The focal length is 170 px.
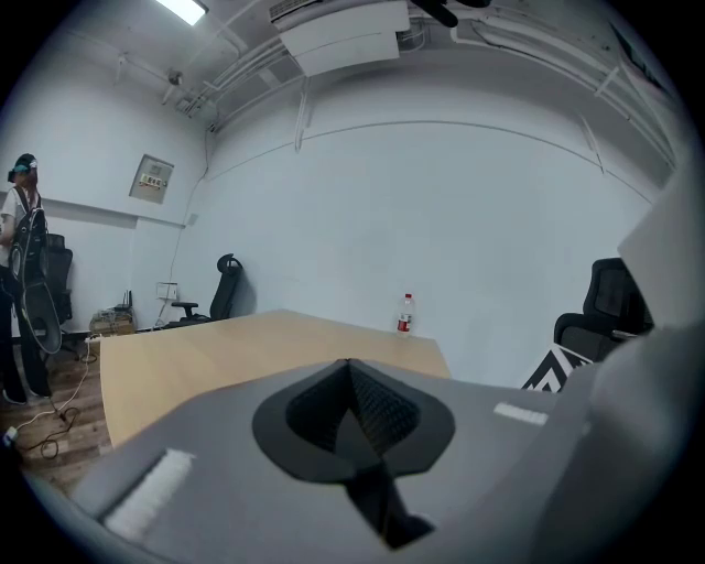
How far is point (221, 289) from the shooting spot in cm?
122.9

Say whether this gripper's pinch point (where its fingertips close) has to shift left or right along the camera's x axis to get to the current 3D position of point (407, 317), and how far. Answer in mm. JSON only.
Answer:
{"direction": "right", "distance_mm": 282}

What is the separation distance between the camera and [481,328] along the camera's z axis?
2.444ft

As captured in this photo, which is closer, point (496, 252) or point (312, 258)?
point (496, 252)

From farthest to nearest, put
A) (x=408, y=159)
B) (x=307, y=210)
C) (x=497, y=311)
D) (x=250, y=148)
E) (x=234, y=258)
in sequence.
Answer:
(x=250, y=148) > (x=234, y=258) > (x=307, y=210) > (x=408, y=159) > (x=497, y=311)

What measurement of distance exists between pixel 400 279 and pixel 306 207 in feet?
2.660

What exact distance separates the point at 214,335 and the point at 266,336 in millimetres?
214

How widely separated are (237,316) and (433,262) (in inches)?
63.86

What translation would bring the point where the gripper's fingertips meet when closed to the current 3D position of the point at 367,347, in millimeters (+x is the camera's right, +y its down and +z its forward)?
(64, 233, 558)

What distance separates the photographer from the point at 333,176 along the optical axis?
105.5 cm

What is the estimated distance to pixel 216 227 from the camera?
4.924ft

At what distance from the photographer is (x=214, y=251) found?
149.2 centimetres

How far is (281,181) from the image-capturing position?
3.965ft

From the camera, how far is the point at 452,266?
0.813m

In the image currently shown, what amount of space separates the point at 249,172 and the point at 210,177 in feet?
3.272

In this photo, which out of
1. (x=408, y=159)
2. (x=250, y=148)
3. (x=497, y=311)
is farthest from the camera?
(x=250, y=148)

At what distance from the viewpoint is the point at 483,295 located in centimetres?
75.2

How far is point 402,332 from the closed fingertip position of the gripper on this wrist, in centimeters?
78.4

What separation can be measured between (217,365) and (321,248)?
2.786 ft

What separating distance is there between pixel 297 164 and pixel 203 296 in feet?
5.752

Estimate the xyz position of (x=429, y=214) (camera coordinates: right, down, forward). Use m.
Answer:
(0.447, -0.373, 0.856)

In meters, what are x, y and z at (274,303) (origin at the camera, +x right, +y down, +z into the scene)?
(-0.569, 0.179, 1.180)

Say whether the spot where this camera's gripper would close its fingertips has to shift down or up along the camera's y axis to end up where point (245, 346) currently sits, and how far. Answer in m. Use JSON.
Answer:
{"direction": "down", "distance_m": 0.188}

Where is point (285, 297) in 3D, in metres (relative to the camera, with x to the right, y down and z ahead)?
(-0.465, 0.132, 1.146)

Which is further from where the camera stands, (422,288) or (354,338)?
(422,288)

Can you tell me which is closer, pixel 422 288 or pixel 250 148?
pixel 422 288

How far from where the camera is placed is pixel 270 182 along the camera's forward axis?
125.2cm
